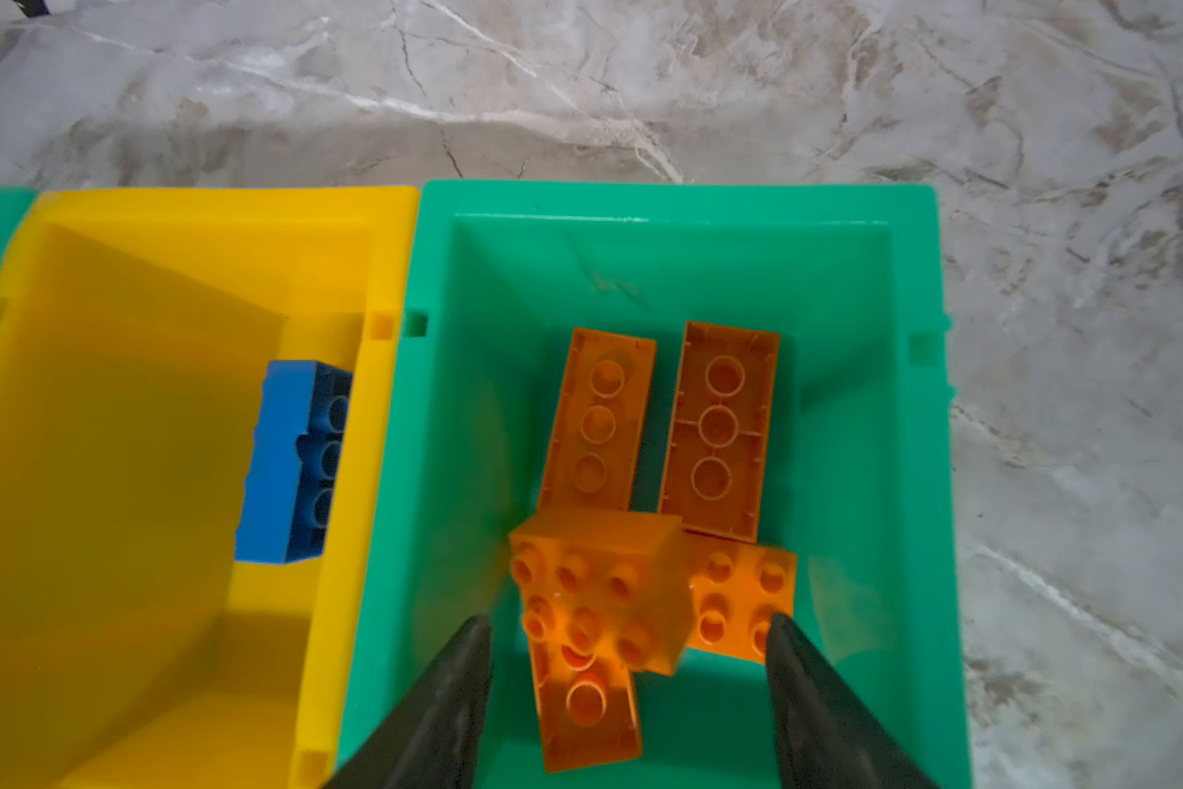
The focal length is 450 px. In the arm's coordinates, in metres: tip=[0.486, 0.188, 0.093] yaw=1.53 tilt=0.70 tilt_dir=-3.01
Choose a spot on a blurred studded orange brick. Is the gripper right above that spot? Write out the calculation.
Blurred studded orange brick: pixel (598, 584)
Where the gripper would land: (638, 625)
Error right in the image ≈ -0.010 m
Error up in the image ≈ 0.009 m
Image right, in the arm's axes = (cos(yaw), sin(yaw)) = (cos(1.53), sin(1.53)) = (0.041, 0.999)
Image up, in the arm's axes = (-sin(yaw), cos(yaw)) = (-0.999, 0.041)
Move = error right · image right + error up · image up = -0.010 · (0.041, 0.999) + 0.009 · (-0.999, 0.041) = (-0.009, -0.010) m
Target = tip + move = (0.486, 0.188) + (-0.009, -0.010) = (0.477, 0.178) m
Length of the move = √((-0.009)² + (-0.010)²) = 0.013 m
Lined up (within 0.02 m)? 0.013 < 0.02, so yes
